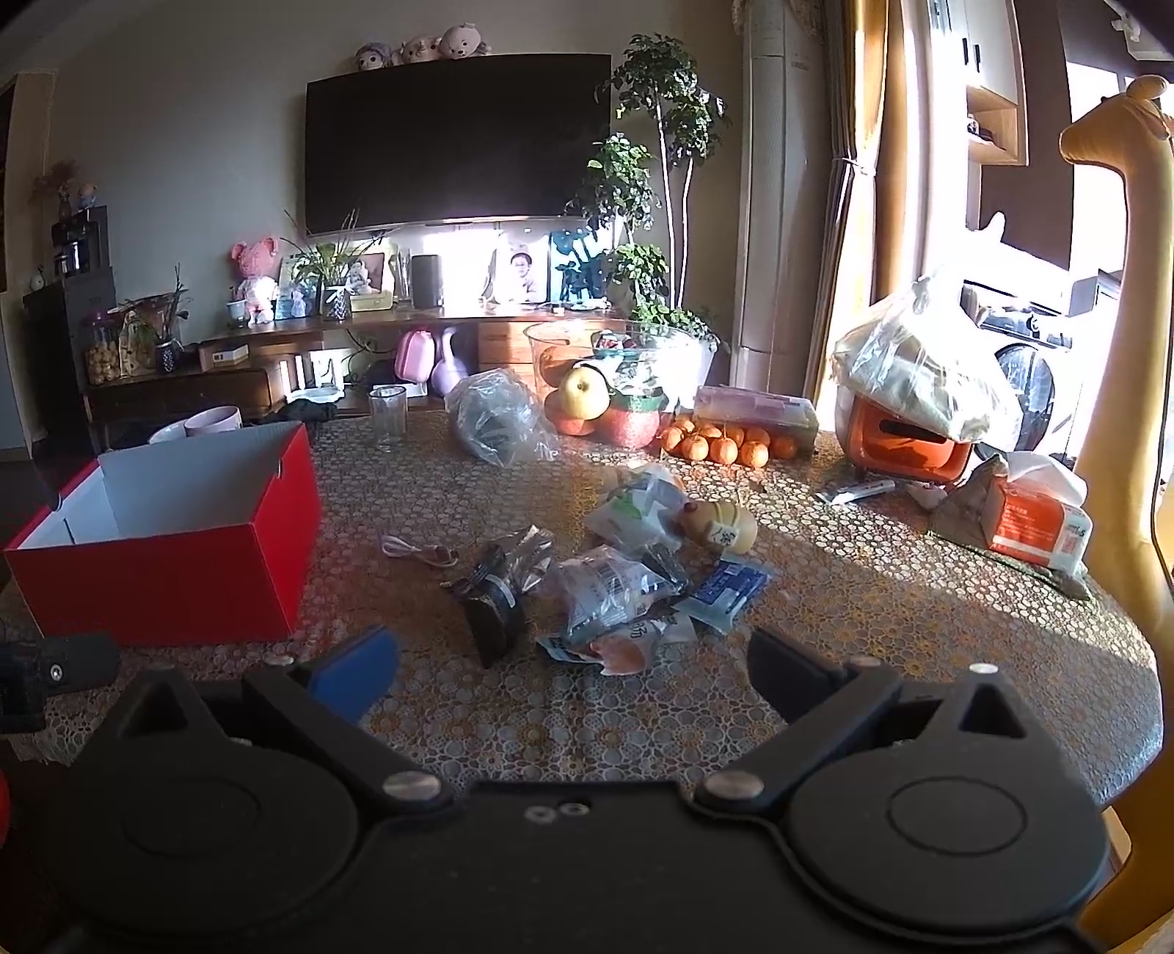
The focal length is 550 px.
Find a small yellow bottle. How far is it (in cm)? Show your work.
Location: (723, 526)
Edges: (712, 549), (720, 500)
Size in pixels = sqrt((720 - 712)^2 + (549 - 500)^2) = 50 px
True size ≈ 4.5 cm
Depth = focal length * true size / size in pixels = 550 * 4.5 / 50 = 49.5 cm
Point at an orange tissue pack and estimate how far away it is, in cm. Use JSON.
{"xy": [1034, 524], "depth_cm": 44.6}
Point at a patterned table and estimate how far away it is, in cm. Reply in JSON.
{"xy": [916, 624], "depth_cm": 40.1}
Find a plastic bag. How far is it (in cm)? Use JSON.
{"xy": [920, 362], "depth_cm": 55.7}
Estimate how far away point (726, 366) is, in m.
1.945
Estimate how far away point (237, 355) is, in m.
1.828
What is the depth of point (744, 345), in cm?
181.0
